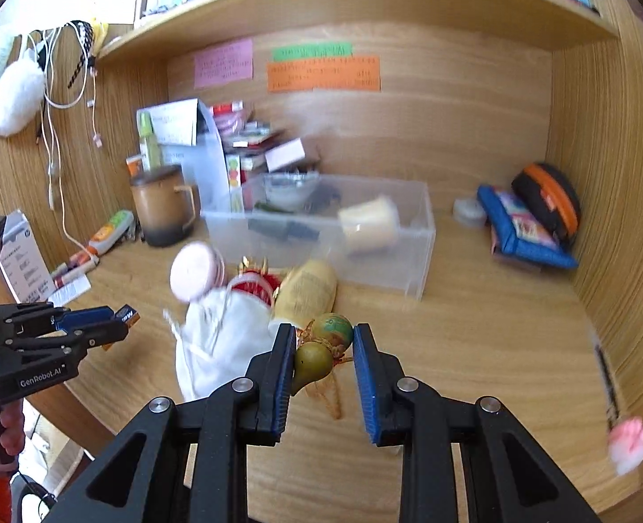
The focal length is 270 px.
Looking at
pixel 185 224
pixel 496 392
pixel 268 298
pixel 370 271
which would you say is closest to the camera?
pixel 496 392

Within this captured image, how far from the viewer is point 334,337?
110mm

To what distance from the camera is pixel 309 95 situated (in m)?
0.432

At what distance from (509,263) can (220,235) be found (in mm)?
384

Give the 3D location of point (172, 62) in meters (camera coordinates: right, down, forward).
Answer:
(-0.335, -0.451, 0.432)

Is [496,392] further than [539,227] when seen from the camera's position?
No

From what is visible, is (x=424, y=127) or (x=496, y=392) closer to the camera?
(x=496, y=392)

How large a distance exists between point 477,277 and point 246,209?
0.329 m

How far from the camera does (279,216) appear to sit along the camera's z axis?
0.270m

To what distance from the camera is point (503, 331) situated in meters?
0.221

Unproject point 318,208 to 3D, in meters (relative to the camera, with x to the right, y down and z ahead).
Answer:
(-0.005, -0.083, 0.428)

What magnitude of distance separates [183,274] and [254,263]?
0.091 m

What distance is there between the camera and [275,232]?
11.10 inches

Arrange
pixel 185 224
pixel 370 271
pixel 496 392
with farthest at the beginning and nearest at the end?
pixel 185 224 → pixel 370 271 → pixel 496 392

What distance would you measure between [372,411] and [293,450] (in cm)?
11.8

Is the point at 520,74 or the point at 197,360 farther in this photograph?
the point at 520,74

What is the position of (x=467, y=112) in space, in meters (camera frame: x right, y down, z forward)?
(0.245, -0.252, 0.368)

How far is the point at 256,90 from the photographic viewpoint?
44.6 centimetres

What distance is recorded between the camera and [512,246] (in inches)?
10.91

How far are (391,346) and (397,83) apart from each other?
16.12 inches

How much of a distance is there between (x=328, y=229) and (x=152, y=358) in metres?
0.207

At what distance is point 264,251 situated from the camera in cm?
30.2

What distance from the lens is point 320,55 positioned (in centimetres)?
38.3
